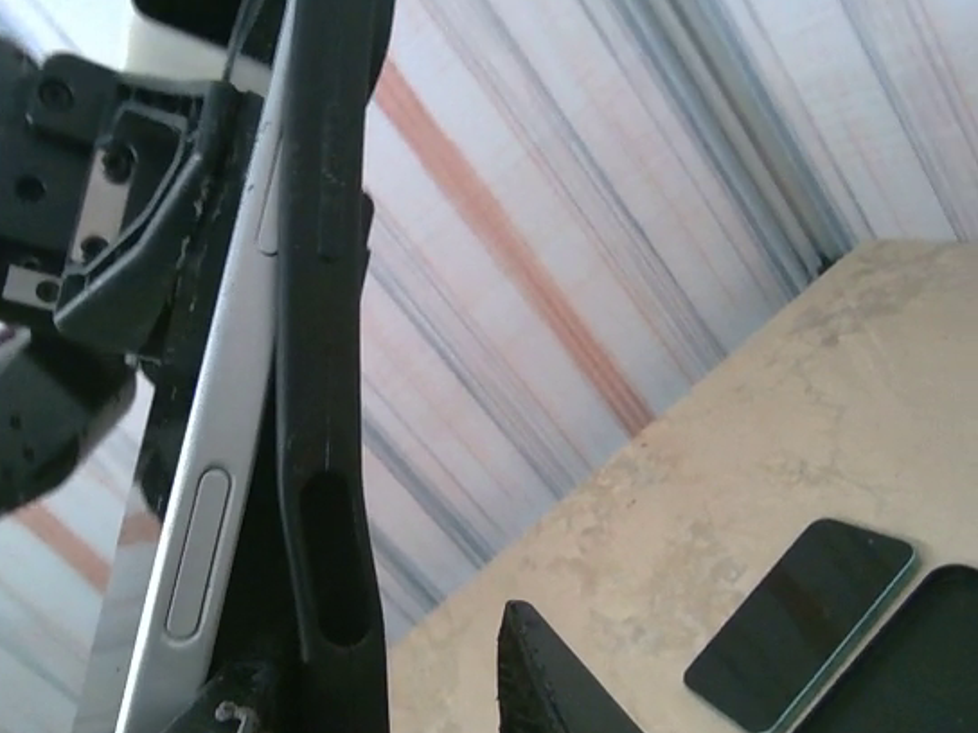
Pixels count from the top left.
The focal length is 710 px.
Quick check: width of the phone in centimetres? Just the number.
7.0
What would a ruler say the phone is, lengthwise in centimetres? Just the number.
14.6
Give me the depth of the phone. I need it in centimetres. Just the number.
42.0
